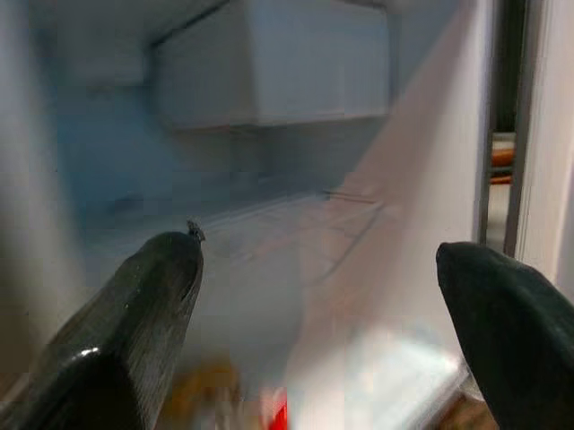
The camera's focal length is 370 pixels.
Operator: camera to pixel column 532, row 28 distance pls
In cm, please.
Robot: ~30.2 centimetres
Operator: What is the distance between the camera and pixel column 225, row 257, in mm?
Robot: ~401 millimetres
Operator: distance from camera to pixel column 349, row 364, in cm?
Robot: ~42.3 centimetres
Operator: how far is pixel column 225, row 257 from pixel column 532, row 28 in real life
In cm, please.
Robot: ~35.3 centimetres
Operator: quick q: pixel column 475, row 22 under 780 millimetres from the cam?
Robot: Yes
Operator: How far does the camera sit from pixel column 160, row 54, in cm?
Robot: ~39.4 centimetres
